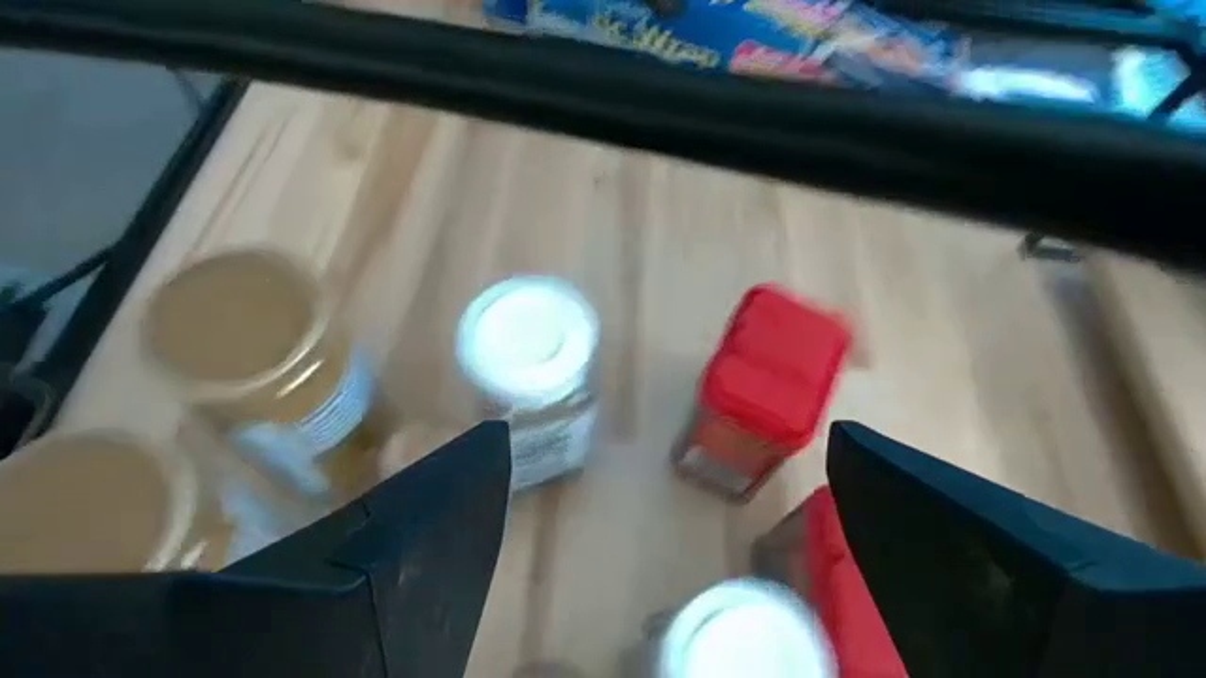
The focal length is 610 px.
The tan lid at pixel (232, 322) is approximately 53 mm in width.
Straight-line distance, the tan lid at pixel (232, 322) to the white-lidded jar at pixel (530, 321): 94 mm.
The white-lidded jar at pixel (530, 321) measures 39 mm across.
